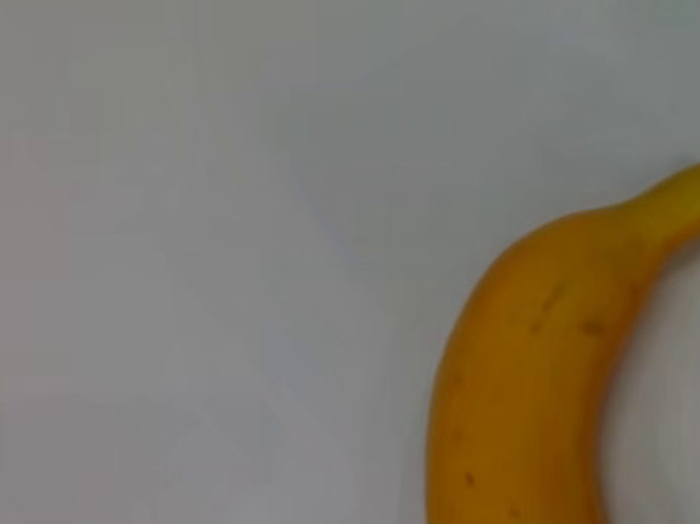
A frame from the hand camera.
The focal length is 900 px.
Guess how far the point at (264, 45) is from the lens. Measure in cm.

approximately 27.8 centimeters

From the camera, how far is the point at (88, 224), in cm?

approximately 27.8 centimeters

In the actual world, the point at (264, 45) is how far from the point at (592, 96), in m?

approximately 0.102 meters

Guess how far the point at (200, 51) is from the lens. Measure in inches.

approximately 11.3 inches

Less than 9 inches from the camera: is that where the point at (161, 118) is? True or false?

false

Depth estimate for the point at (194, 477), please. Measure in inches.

approximately 9.2 inches

